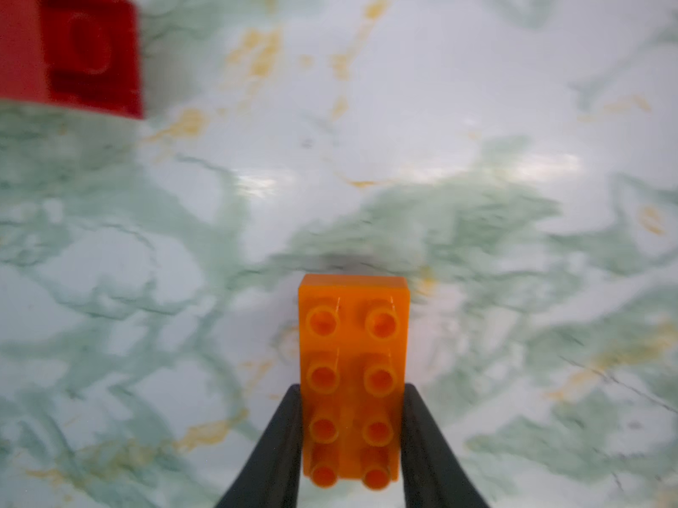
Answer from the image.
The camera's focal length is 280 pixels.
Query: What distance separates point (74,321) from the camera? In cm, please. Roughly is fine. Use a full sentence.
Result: Along the camera's viewing axis, point (74,321) is 11 cm out.
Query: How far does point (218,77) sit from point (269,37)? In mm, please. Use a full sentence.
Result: Point (218,77) lies at a distance from point (269,37) of about 19 mm.
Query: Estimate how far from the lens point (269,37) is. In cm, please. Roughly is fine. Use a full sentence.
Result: The camera sees point (269,37) at a depth of 8 cm.
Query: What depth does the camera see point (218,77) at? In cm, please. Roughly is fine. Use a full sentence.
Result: Point (218,77) lies at roughly 9 cm from the camera.
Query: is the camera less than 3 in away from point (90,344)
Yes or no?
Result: No.
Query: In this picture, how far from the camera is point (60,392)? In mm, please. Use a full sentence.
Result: From the lens, point (60,392) is about 122 mm away.
